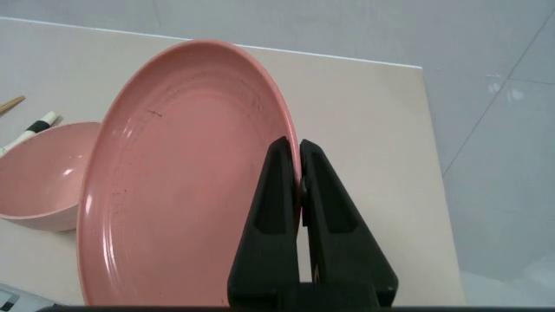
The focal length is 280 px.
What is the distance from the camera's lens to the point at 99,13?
71.1 cm

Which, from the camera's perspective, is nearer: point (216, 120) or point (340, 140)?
point (216, 120)

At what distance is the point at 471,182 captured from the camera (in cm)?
75.0

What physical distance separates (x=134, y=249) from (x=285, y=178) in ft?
0.414

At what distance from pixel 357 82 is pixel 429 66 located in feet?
0.546

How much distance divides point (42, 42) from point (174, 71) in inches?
31.14

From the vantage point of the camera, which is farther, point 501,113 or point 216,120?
point 501,113

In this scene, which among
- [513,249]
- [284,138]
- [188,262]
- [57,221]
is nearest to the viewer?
[284,138]

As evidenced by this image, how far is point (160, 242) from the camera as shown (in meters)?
0.165

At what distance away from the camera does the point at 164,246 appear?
6.42 inches

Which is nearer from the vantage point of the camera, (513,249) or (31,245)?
(31,245)

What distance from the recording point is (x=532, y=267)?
3.054ft

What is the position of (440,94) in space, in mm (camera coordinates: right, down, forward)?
(357, -135, 607)

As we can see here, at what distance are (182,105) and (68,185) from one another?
27.9 cm

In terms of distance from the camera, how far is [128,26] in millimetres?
713

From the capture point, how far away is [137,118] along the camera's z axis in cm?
18.0

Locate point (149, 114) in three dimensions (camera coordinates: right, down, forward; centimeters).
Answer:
(-7.9, -2.7, 17.7)

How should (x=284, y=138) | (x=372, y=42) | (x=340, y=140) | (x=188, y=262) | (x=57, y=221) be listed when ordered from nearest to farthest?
(x=284, y=138)
(x=188, y=262)
(x=57, y=221)
(x=340, y=140)
(x=372, y=42)

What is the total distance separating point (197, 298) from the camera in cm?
14.3

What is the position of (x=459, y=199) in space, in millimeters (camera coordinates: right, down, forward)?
(525, 122, 804)

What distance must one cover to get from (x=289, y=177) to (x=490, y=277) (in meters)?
1.330

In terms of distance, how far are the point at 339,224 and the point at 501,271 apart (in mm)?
1265

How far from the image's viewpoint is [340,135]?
0.437m
